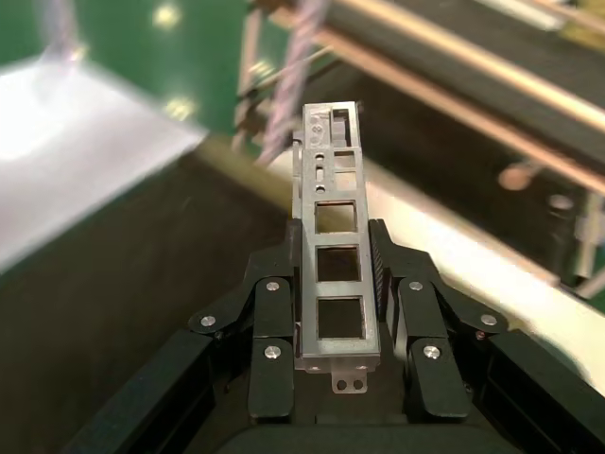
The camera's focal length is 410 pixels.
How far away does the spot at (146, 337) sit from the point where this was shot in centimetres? Its depth is about 35.7 cm.
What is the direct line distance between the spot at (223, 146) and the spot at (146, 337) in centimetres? About 25.3 cm, straight-line.
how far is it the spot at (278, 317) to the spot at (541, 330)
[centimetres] Straight line: 53.0 cm.
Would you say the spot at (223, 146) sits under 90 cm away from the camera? yes
